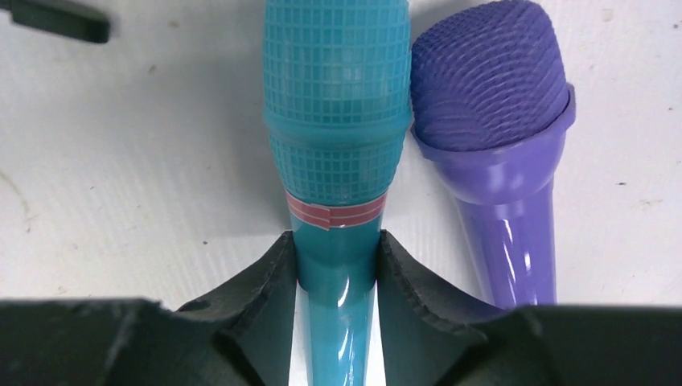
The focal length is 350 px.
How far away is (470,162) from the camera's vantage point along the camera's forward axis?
0.365 feet

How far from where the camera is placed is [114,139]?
5.03 inches

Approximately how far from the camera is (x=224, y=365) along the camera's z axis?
2.18 inches

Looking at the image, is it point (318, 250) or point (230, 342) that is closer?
point (230, 342)

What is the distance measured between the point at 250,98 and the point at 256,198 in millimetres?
42

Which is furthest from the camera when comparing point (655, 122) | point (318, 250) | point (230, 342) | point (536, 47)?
point (655, 122)

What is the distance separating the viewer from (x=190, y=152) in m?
0.134

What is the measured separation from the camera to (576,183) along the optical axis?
168 mm

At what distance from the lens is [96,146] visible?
128 millimetres

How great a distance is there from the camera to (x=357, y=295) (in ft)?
0.442

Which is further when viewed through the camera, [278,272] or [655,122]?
[655,122]

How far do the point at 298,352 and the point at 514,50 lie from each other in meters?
0.181

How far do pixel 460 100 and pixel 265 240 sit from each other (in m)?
0.102

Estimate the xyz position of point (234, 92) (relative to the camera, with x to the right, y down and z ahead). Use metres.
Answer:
(-0.039, -0.038, 0.125)

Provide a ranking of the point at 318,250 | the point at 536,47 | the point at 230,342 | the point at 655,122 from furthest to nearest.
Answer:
1. the point at 655,122
2. the point at 318,250
3. the point at 536,47
4. the point at 230,342

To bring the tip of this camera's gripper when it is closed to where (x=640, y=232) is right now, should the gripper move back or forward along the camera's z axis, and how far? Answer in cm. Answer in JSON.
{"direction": "forward", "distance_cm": 4.2}

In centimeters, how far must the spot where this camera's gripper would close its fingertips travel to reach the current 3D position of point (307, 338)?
4.6

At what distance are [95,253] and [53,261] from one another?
18mm

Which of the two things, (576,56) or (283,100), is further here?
(576,56)

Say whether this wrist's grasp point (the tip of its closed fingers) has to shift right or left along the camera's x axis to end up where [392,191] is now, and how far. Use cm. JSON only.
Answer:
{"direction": "right", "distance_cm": 2.4}

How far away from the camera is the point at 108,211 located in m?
0.142

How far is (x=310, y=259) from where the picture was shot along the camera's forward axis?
12.7 centimetres

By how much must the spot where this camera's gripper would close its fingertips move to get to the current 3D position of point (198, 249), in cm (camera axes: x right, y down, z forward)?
(-6.4, 0.7, 0.8)

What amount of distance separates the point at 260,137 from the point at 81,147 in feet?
0.215

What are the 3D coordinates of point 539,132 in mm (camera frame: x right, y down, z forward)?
(60, -19, 105)

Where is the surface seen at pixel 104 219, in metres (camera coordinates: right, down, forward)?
(-0.099, 0.010, 0.143)

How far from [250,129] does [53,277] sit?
114mm
